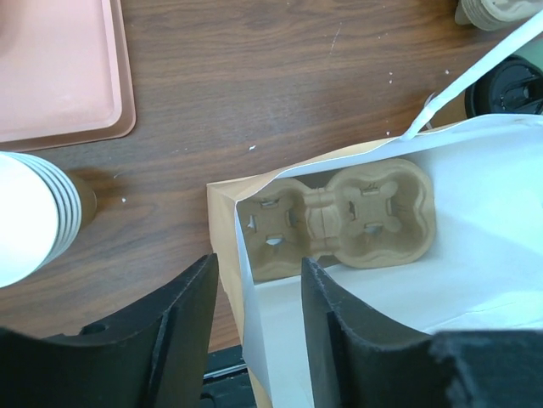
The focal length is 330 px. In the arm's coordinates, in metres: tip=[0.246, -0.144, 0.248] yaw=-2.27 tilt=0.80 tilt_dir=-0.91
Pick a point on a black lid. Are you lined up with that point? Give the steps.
Black lid: at (510, 88)
Spot straight below the gripper: (222, 214)
Gap right in the picture ≈ 0.283 m
Gap up in the picture ≈ 0.132 m
Picture right, in the arm's axes = (cos(yaw), sin(yaw)) = (cos(-2.27), sin(-2.27)) = (-0.644, -0.765)
Picture up, in the arm's axes = (-sin(yaw), cos(yaw)) = (0.765, -0.644)
Move = gap right × picture right + gap up × picture up = 0.283 × (-0.644, -0.765) + 0.132 × (0.765, -0.644) = (-0.081, -0.302) m
Target = tip + move = (0.246, -0.144) + (-0.081, -0.302) = (0.165, -0.446) m
Distance to move = √((-0.081)² + (-0.302)²) = 0.313 m
Lined up (within 0.02 m)? 0.313 ≥ 0.02, so no
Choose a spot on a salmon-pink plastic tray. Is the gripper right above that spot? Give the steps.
Salmon-pink plastic tray: at (66, 93)
Spot straight below the gripper: (222, 214)
Gap right in the picture ≈ -0.150 m
Gap up in the picture ≈ 0.119 m
Picture right, in the arm's axes = (cos(yaw), sin(yaw)) = (cos(-2.27), sin(-2.27)) = (-0.644, -0.765)
Picture up, in the arm's axes = (-sin(yaw), cos(yaw)) = (0.765, -0.644)
Move = gap right × picture right + gap up × picture up = -0.150 × (-0.644, -0.765) + 0.119 × (0.765, -0.644) = (0.188, 0.038) m
Target = tip + move = (0.246, -0.144) + (0.188, 0.038) = (0.434, -0.106) m
Distance to move = √(0.188² + 0.038²) = 0.192 m
Lined up (within 0.02 m)? 0.192 ≥ 0.02, so no
